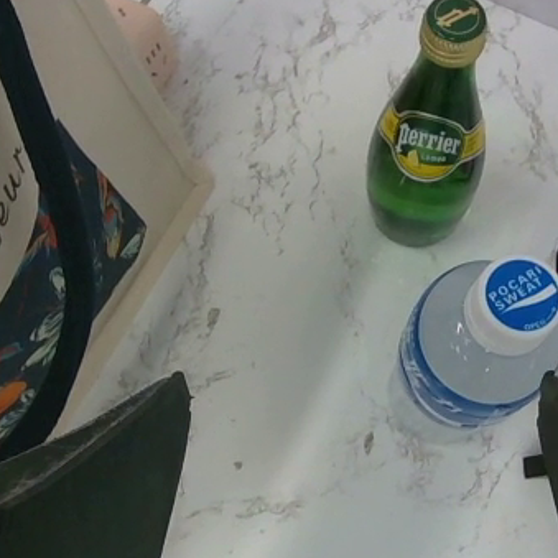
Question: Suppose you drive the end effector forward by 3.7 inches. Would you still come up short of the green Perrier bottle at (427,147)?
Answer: yep

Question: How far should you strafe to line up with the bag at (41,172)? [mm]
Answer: 115 left

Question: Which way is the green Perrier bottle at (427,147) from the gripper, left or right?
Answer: right

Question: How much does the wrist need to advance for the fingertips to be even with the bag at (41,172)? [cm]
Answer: 10.5

